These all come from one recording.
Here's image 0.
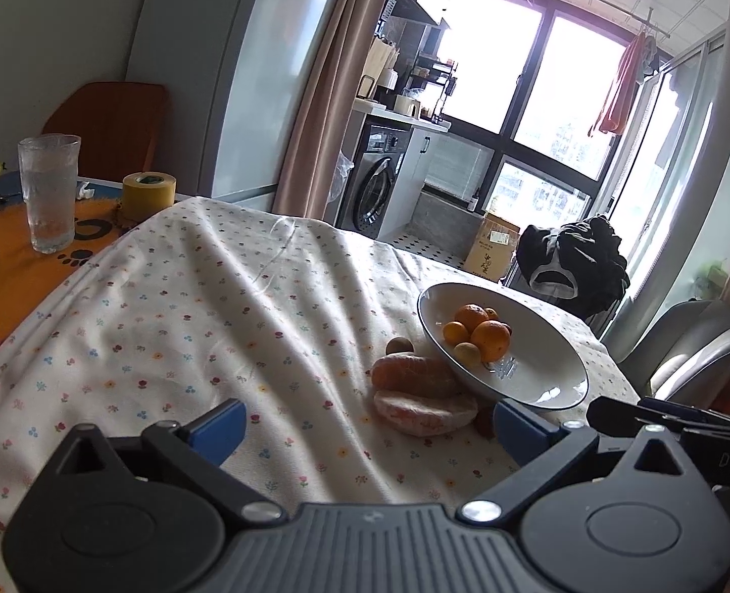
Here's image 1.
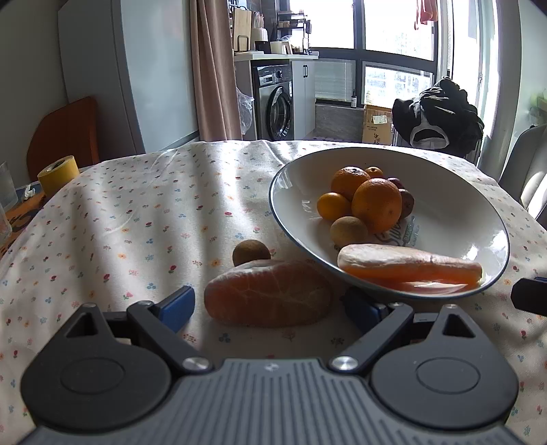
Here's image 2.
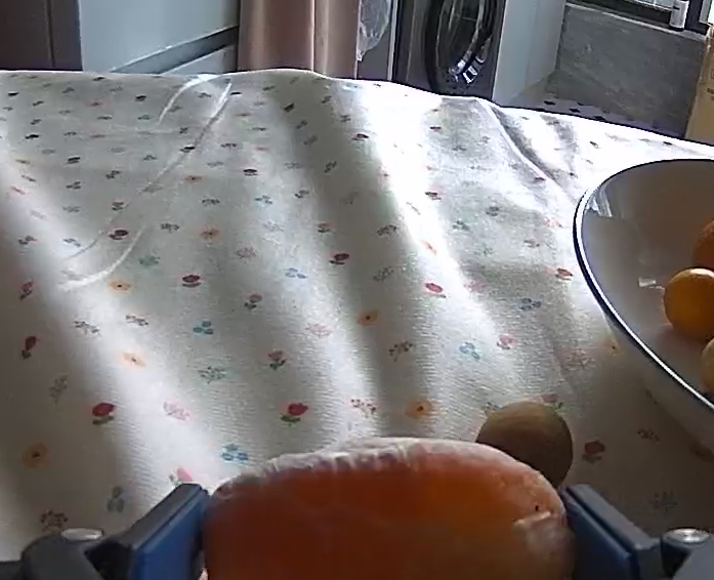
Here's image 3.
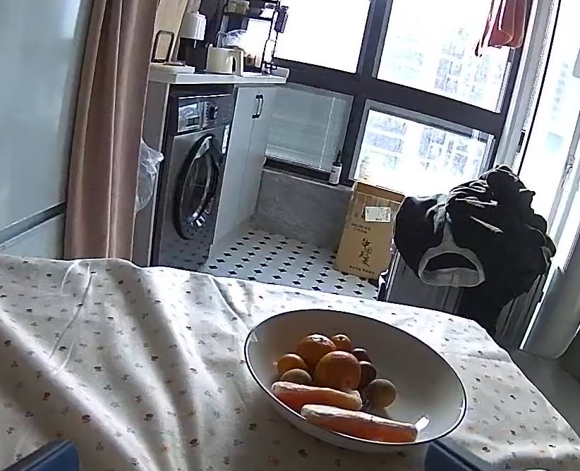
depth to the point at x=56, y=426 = 13.6 inches
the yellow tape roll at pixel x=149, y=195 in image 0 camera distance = 16.9 inches
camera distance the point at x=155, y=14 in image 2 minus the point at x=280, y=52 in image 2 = -8.3 inches
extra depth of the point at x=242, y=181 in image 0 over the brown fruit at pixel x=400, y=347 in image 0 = 28.4 inches
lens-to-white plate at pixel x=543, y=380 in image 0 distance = 14.9 inches
